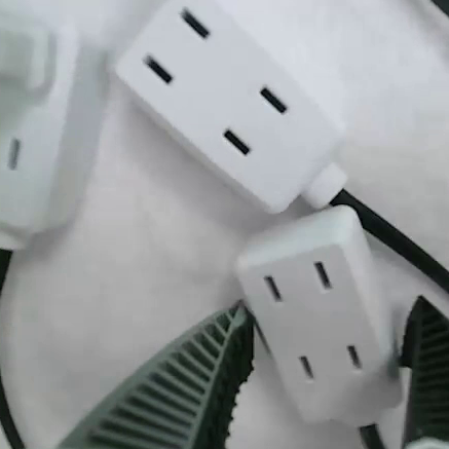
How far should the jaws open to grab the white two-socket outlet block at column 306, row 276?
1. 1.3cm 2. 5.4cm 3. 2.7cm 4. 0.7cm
3
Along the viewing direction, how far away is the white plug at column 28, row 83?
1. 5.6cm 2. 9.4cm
2
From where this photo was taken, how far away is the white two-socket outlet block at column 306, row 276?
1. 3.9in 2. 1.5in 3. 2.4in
1
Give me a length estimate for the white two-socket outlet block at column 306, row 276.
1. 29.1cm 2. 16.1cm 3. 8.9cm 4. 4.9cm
4
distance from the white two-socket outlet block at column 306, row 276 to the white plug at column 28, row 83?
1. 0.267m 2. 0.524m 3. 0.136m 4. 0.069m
4
